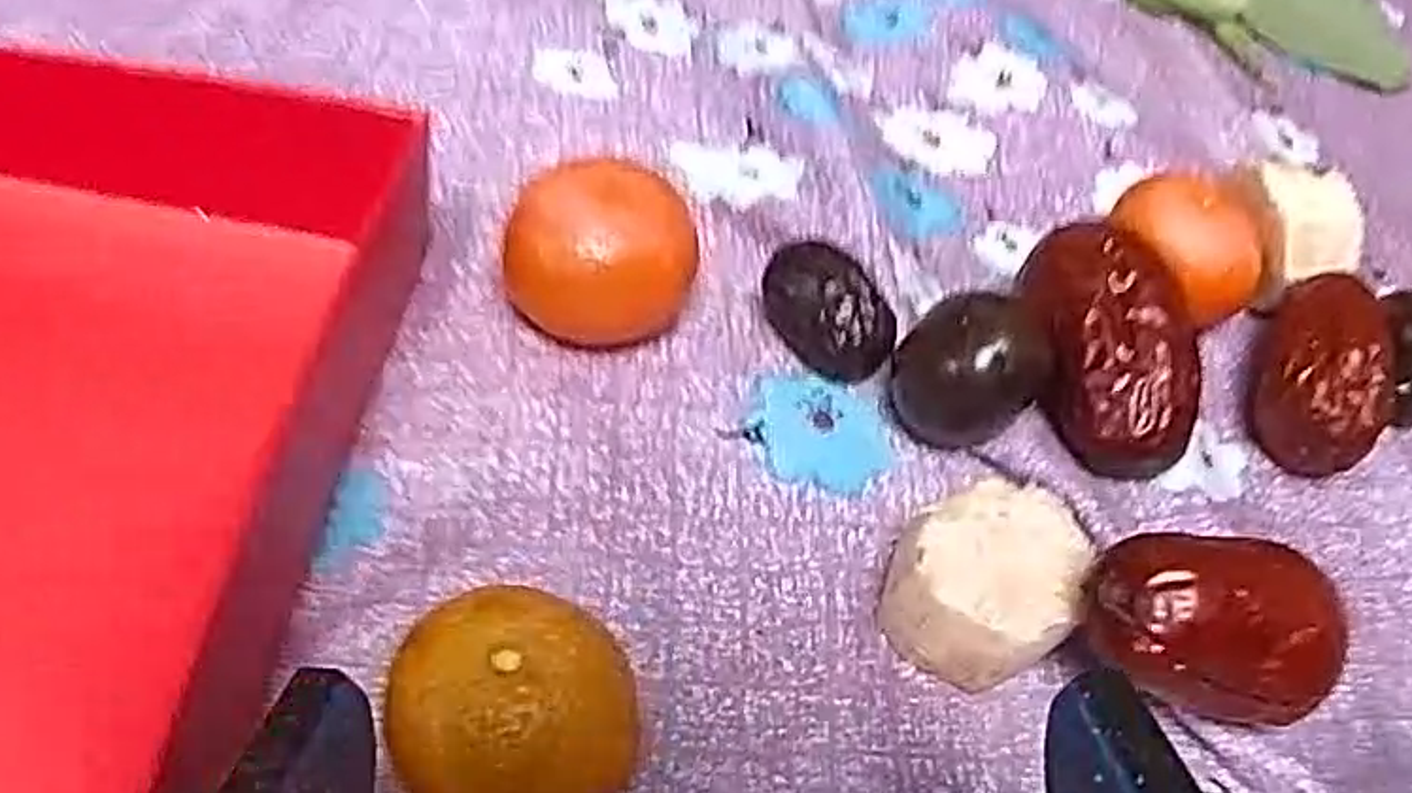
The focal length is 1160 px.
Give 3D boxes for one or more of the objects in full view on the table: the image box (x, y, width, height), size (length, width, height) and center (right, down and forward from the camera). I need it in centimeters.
1. black olive: [889, 291, 166, 158], [2.4, 2.0, 2.2], [4.4, -0.2, 19.5] cm
2. red dried date: [1017, 223, 184, 255], [4.4, 2.5, 2.6], [7.2, -0.6, 20.1] cm
3. orange citrus fruit: [500, 159, 200, 190], [3.2, 2.4, 2.4], [-1.8, -2.3, 20.0] cm

